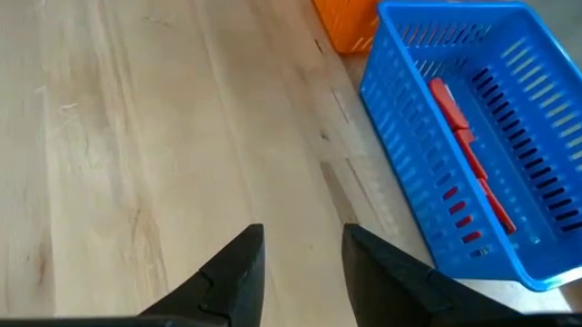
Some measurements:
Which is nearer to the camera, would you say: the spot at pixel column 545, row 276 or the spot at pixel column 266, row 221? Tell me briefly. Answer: That would be the spot at pixel column 545, row 276.
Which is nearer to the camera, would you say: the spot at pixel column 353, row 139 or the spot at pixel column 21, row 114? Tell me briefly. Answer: That would be the spot at pixel column 21, row 114.
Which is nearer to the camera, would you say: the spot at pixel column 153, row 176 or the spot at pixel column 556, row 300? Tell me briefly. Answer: That would be the spot at pixel column 153, row 176.
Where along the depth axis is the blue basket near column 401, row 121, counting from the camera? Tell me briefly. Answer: About 19.7 cm.
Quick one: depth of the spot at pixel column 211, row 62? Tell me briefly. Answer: That's 21.9 cm.
